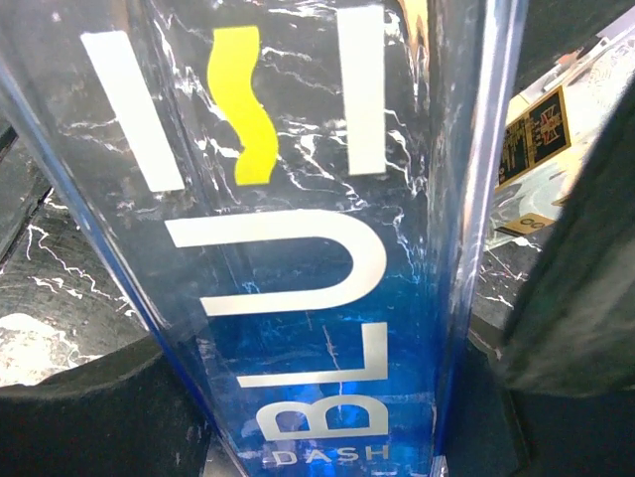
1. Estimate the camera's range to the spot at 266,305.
7.0cm
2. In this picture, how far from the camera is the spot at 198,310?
7.2cm
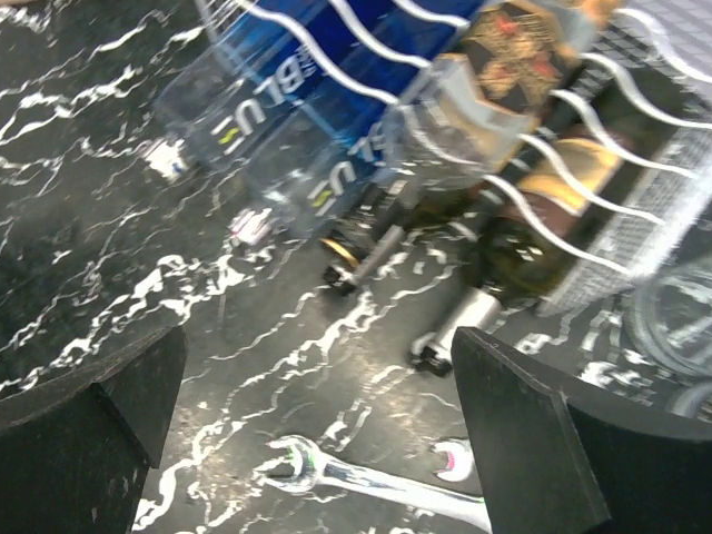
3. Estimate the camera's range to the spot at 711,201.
45.5cm
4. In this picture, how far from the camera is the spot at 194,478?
37.1cm
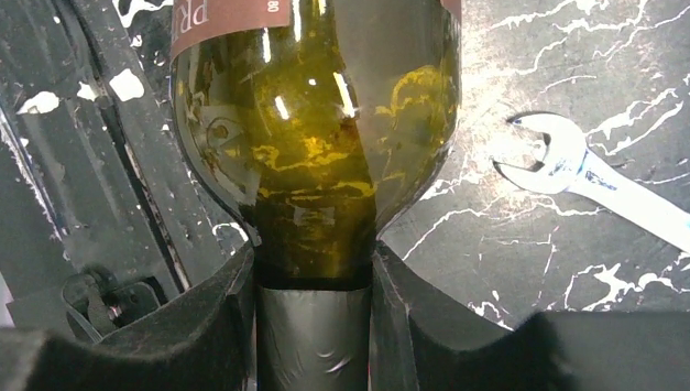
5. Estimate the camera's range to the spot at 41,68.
29.0cm
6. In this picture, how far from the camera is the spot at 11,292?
32.1cm
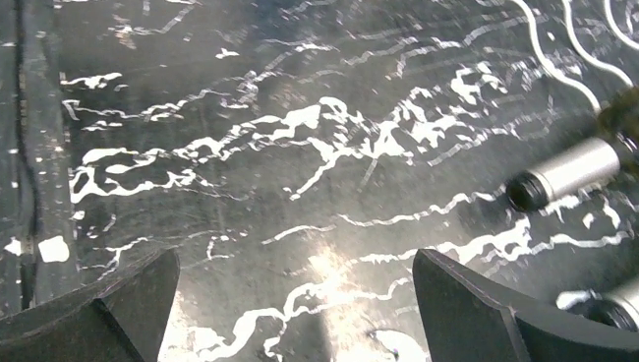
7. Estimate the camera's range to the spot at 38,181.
30.6cm
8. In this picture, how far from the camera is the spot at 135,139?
32.0cm
